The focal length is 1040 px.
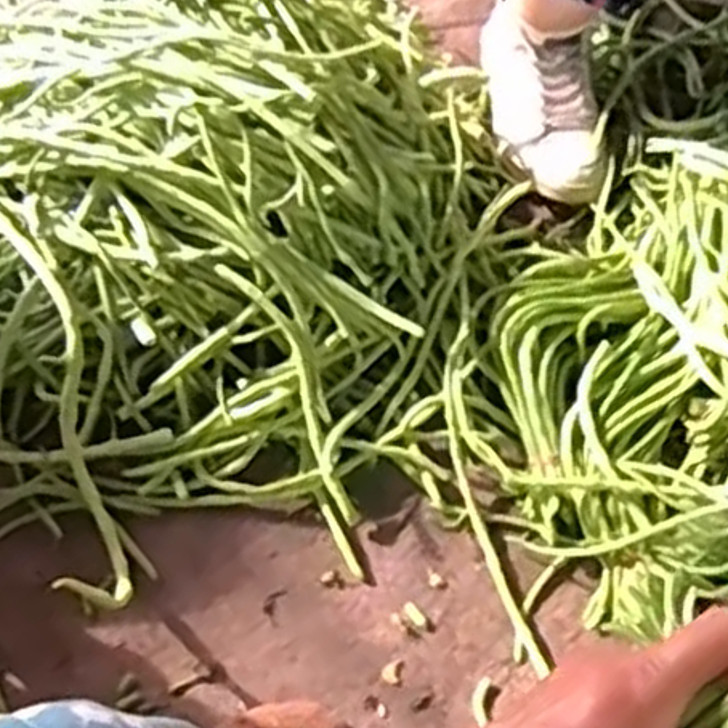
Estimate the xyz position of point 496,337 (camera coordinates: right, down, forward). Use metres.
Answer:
(0.105, -0.019, 0.847)

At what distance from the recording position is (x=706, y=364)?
80.2 centimetres

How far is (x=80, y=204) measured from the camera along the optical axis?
869 mm

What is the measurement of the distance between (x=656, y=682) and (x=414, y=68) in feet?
2.583

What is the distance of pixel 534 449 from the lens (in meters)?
0.821

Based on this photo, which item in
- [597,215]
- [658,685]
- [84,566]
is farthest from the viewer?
[597,215]

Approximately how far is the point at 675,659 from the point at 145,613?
0.577 m

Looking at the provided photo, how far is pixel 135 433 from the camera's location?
84.5 centimetres

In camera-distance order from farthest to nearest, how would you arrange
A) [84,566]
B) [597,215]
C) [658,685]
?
1. [597,215]
2. [84,566]
3. [658,685]

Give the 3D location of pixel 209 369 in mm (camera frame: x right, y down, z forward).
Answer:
(-128, 6, 859)

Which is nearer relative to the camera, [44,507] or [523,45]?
[44,507]

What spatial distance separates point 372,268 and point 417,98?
0.638 ft

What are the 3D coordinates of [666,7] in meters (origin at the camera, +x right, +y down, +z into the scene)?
(0.301, -0.354, 1.087)

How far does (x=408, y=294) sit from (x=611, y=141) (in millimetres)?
255

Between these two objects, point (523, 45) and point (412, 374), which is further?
point (523, 45)

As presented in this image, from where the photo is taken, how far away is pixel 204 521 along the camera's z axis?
83.0 centimetres

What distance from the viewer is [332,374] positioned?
864 millimetres

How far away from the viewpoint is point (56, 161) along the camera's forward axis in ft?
2.863

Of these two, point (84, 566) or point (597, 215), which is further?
point (597, 215)

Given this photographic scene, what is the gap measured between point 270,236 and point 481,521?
0.933ft

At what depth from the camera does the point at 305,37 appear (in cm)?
91.3

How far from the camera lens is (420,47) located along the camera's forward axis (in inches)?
40.76

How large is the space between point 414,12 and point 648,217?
12.68 inches
